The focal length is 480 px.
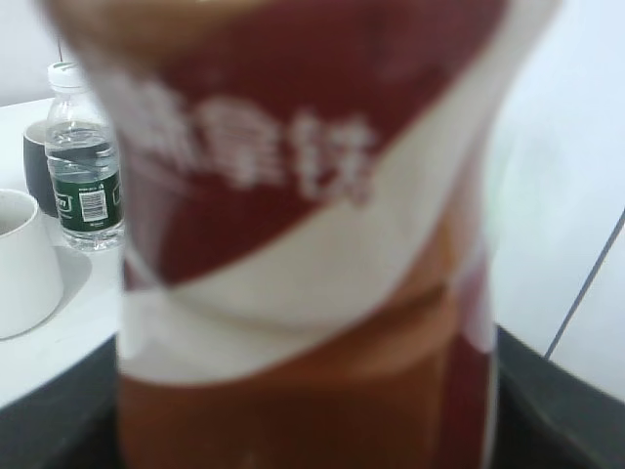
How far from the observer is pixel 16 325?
34.1 cm

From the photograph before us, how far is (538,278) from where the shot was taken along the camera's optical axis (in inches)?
15.79

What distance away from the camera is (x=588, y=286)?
37.8 cm

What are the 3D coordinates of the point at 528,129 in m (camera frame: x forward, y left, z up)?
(0.366, -0.162, 0.066)

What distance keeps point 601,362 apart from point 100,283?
401mm

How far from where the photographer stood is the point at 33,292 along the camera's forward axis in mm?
350

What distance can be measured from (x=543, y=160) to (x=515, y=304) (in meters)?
0.130

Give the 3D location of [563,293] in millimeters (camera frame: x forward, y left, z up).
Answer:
(391, -202, -62)

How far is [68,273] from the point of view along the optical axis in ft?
1.310

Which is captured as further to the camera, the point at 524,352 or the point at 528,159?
the point at 528,159

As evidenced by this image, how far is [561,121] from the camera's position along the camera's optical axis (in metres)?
0.351

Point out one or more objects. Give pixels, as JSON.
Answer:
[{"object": "coffee bottle", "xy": [304, 245]}]

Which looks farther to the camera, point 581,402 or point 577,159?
point 577,159

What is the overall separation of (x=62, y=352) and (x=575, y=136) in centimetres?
39.2

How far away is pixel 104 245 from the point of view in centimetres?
42.7

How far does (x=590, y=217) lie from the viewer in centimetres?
36.2

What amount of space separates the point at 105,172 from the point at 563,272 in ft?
1.245

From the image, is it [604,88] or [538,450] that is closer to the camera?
[538,450]
